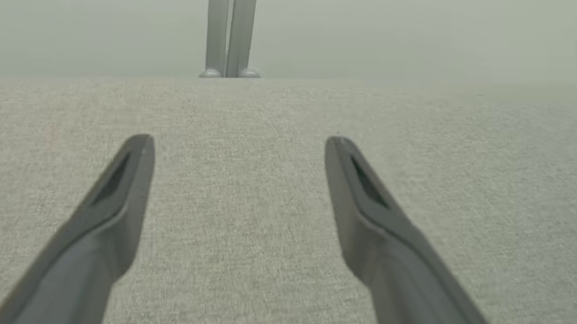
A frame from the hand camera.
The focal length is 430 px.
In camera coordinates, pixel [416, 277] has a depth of 7.6 centimeters.
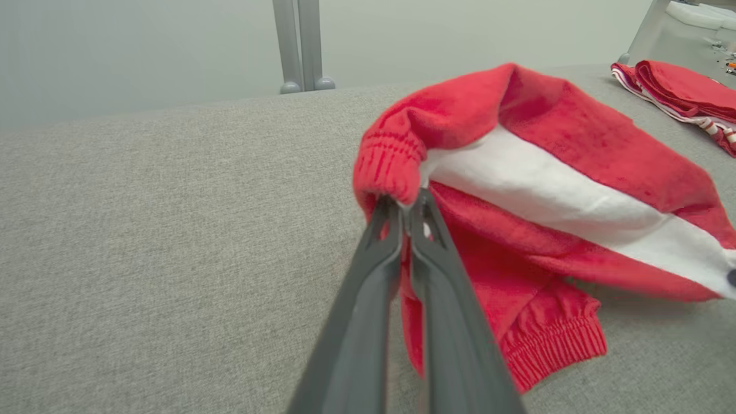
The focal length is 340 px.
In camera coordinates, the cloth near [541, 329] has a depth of 16.5 centimeters.
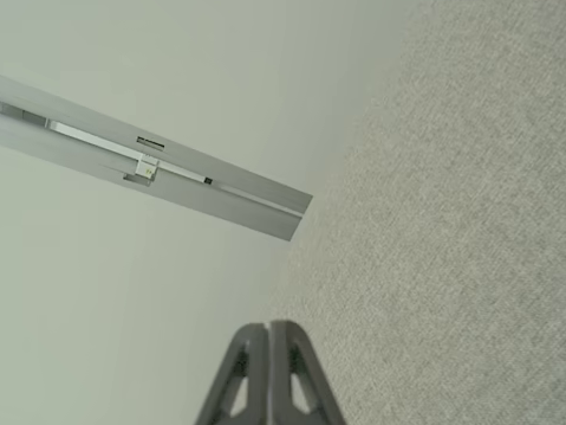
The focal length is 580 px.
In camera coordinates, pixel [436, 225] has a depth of 28.0 centimeters.
